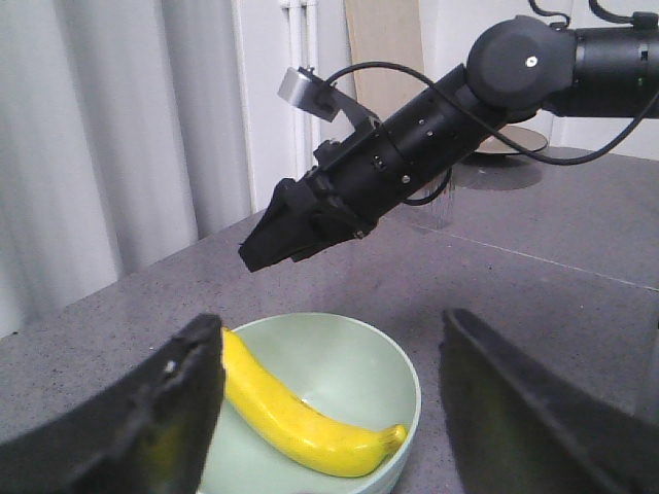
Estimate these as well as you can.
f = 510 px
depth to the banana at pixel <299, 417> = 40.6 centimeters.
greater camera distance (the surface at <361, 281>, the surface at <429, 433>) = The surface at <361, 281>.
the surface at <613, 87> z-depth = 30.5 centimeters.
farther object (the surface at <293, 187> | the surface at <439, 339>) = The surface at <439, 339>.
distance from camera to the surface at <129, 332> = 60.0 centimeters.
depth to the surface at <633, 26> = 30.9 centimeters.
